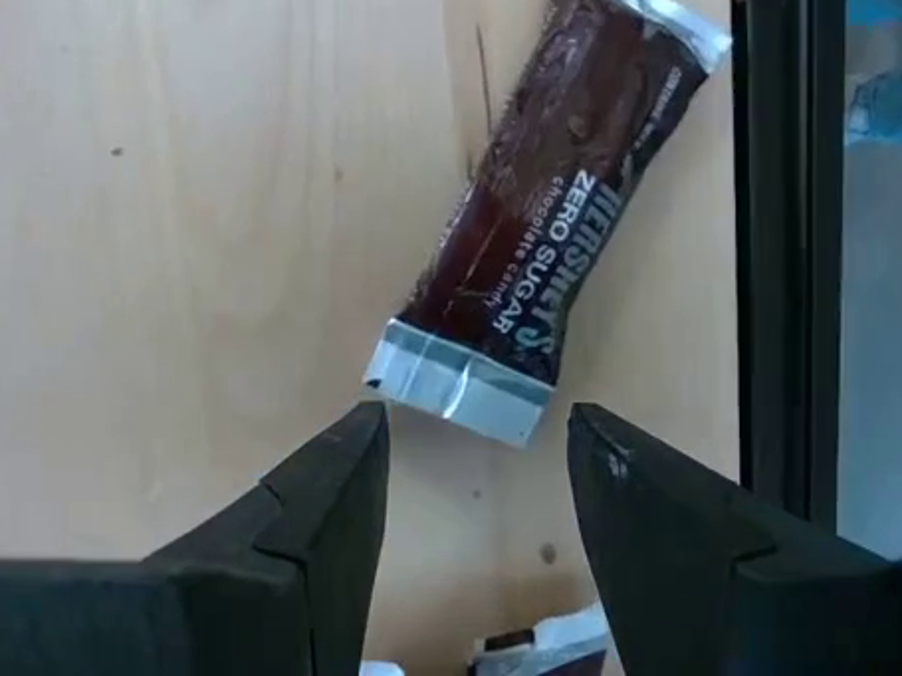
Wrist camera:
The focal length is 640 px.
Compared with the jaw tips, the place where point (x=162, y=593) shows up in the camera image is lower.
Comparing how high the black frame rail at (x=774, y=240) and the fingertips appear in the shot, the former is higher.
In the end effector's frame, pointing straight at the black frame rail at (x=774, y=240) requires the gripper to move up.
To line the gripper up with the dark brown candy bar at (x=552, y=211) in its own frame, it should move 0.4 inches to the right and 1.4 inches up.
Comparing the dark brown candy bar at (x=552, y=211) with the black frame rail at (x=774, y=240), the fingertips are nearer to the dark brown candy bar.
